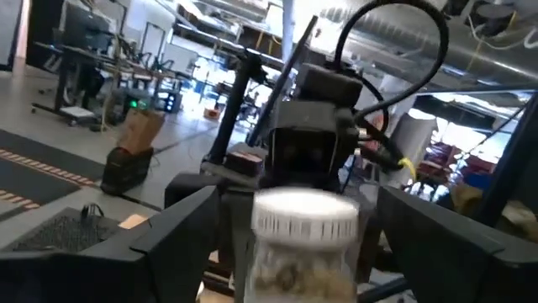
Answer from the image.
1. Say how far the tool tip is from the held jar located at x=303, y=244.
1.9 centimeters
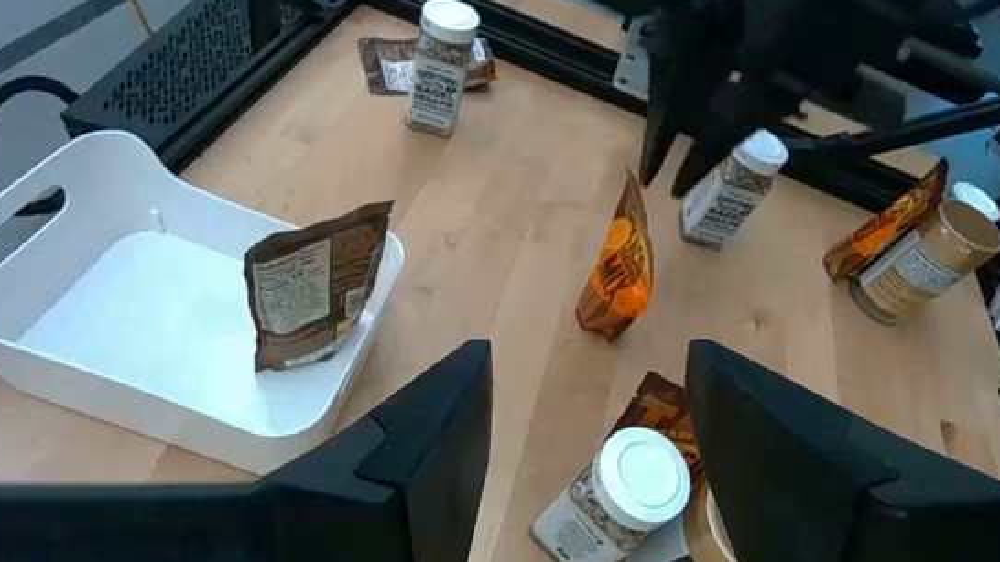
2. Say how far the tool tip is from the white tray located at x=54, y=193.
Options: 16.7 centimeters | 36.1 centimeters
36.1 centimeters
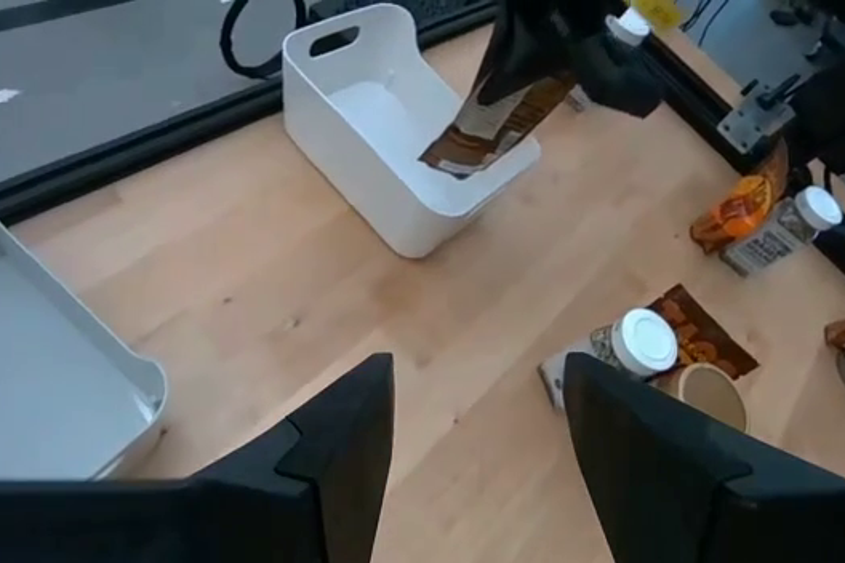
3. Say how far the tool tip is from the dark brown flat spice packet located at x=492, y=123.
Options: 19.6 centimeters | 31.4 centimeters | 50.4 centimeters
31.4 centimeters
